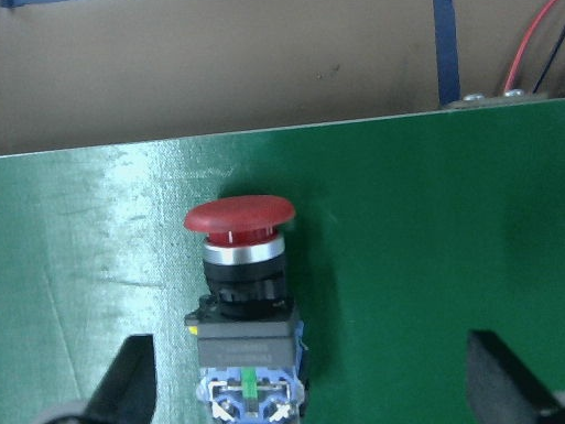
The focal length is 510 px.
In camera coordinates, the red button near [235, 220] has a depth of 180mm.
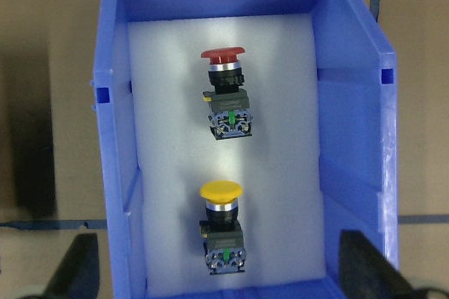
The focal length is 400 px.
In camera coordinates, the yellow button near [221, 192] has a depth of 371mm.
